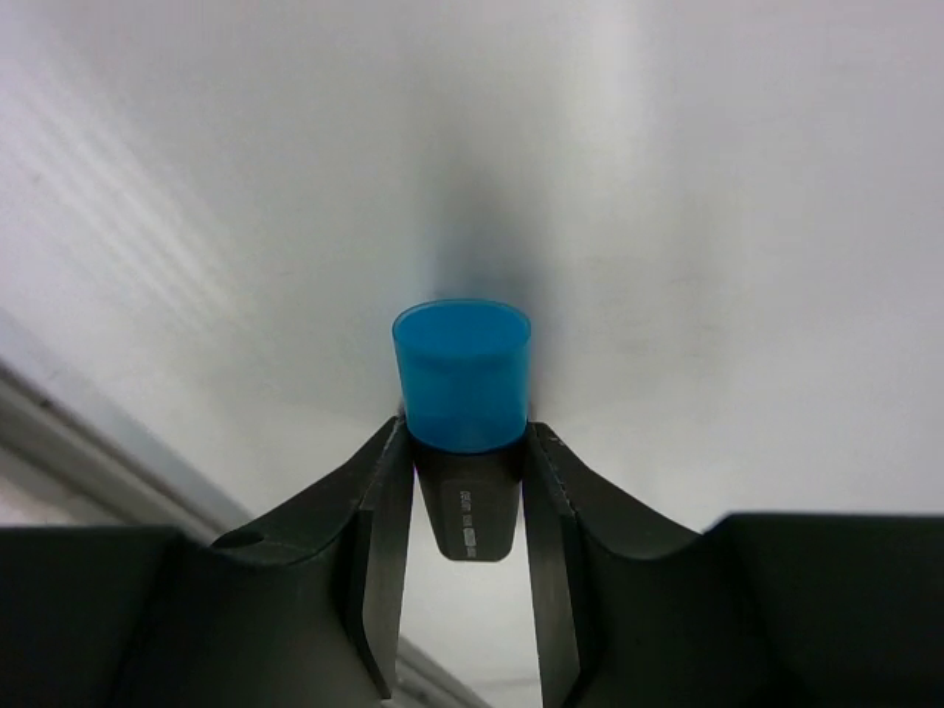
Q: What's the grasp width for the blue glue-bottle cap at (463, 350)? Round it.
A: Maybe 3 centimeters.
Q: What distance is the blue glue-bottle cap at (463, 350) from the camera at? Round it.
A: Estimated at 11 centimeters.
